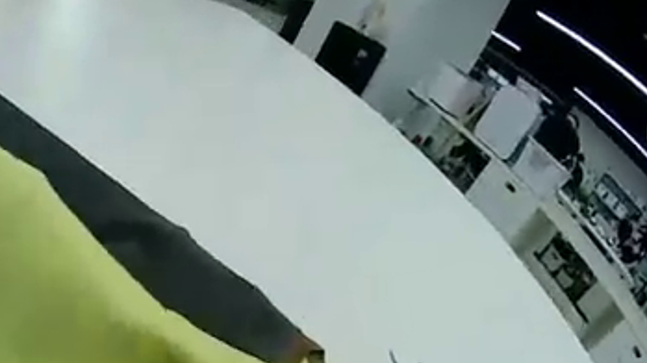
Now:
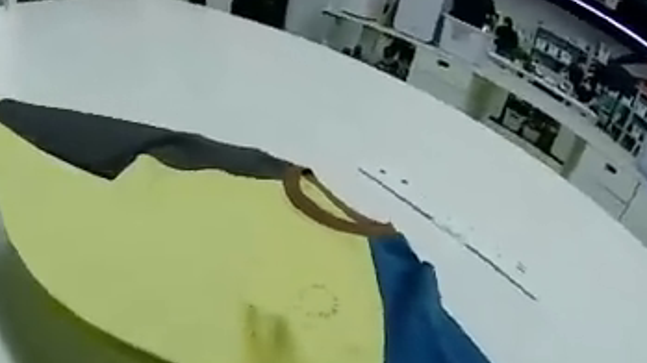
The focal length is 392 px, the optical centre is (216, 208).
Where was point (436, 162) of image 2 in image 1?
[489, 354]
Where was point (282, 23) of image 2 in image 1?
[362, 89]
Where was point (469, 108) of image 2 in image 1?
[519, 241]
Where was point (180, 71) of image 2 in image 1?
[217, 113]
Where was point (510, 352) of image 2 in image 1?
out of view
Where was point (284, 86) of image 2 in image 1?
[340, 179]
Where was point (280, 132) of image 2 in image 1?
[308, 259]
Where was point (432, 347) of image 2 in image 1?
out of view
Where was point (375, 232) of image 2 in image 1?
out of view
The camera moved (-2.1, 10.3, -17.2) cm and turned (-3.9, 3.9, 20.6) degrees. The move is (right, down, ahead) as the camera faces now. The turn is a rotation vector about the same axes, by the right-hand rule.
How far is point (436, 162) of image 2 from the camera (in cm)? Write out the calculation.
In image 1: (489, 354)
Lens distortion: too large to triangulate
Depth: about 55.5 cm
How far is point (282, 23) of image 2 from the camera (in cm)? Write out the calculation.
In image 1: (362, 89)
Lens distortion: too large to triangulate
Depth: about 246.7 cm
